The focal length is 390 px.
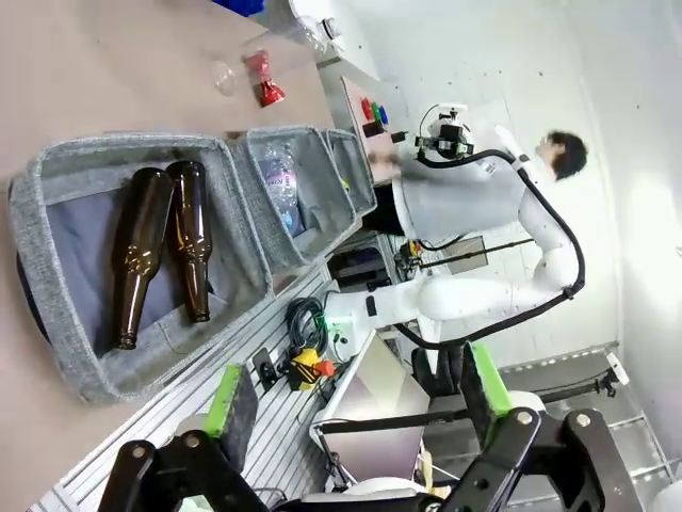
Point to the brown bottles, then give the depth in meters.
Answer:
[145, 250], 0.351 meters

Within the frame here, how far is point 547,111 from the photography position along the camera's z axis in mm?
2875

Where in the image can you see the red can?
(263,79)

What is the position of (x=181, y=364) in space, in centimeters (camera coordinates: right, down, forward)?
(-14.7, 9.4, 32.6)

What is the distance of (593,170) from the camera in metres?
2.901

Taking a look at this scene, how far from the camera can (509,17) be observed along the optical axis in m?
2.659

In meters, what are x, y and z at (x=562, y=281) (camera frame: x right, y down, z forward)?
(0.566, 0.049, 0.877)

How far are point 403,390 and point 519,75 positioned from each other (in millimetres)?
2923

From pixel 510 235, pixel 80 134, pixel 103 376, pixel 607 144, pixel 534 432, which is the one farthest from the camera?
pixel 510 235

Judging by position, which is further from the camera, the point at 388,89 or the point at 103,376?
the point at 388,89

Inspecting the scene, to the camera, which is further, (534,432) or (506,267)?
(506,267)

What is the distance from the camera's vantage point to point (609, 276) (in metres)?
3.188

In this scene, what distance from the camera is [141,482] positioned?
7.6cm

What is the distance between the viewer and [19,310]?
24.4cm

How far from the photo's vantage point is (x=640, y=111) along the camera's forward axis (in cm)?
191.3

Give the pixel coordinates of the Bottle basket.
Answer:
(64, 320)

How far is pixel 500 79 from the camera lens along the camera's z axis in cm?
291.0

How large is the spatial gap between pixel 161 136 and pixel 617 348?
179.07 inches

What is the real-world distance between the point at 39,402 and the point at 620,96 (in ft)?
10.750

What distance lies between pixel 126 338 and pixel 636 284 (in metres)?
3.793
